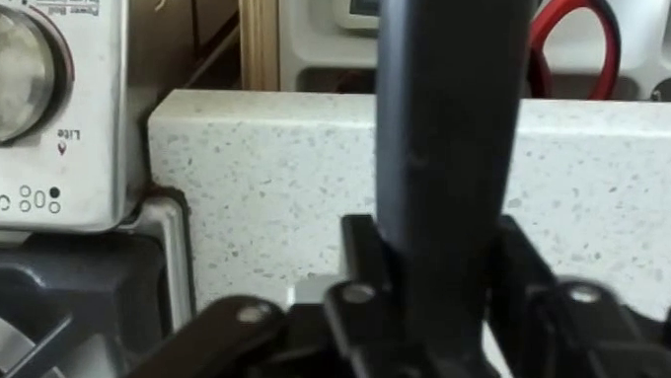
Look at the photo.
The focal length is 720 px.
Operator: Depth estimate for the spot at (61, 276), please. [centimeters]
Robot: 26.6
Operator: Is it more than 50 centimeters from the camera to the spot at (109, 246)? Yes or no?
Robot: no
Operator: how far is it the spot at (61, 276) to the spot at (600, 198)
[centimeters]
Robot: 20.7
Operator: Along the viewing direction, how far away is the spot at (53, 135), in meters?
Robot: 0.260
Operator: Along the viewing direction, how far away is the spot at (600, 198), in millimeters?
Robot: 285
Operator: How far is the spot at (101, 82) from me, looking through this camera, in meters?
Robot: 0.259
